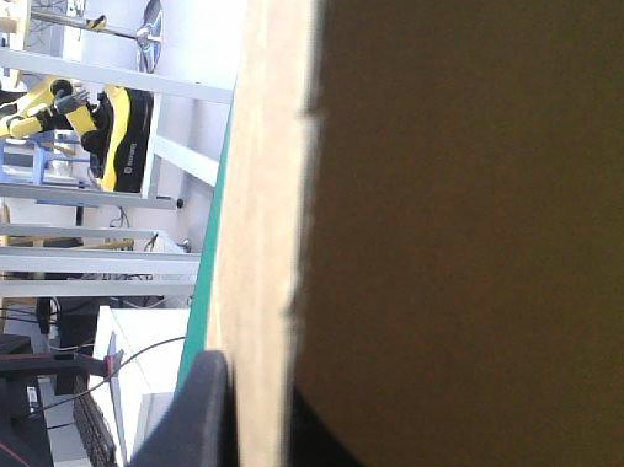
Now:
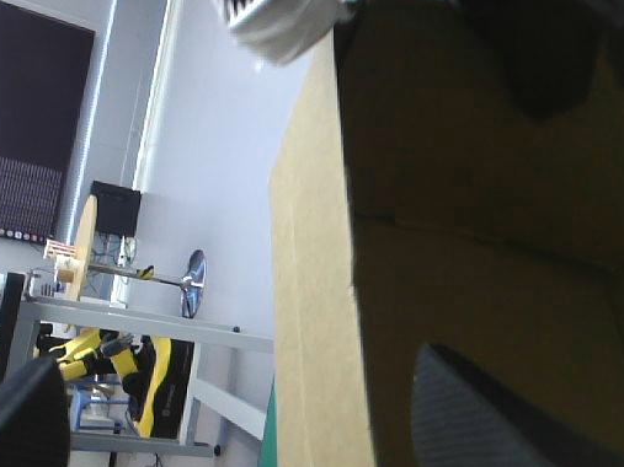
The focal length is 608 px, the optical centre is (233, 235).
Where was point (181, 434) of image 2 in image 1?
[144, 188]
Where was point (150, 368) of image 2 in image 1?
[109, 125]
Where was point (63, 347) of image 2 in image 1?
[14, 103]
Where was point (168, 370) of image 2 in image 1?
[127, 127]
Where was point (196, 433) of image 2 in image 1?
[158, 187]
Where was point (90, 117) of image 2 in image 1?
out of view
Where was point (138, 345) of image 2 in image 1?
[95, 104]
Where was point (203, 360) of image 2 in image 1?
[163, 115]
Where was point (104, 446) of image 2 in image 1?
[68, 200]
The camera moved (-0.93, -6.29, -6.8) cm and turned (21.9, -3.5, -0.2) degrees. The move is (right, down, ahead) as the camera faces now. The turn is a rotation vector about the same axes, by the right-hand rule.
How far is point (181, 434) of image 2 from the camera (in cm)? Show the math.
In image 1: (144, 188)
Lens distortion: small
With the camera's turn undone = (144, 188) rotated by (-21.9, 3.5, 0.2) degrees = (179, 426)
Shift in y = 426 - 434 = -8 px, too small to triangulate
Depth ≈ 348.8 cm
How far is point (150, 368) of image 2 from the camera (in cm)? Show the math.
In image 1: (109, 125)
Lens distortion: small
With the camera's turn undone = (109, 125) rotated by (-21.9, 3.5, 0.2) degrees = (147, 360)
Shift in y = 360 - 368 = -8 px, too small to triangulate
Depth ≈ 358.3 cm
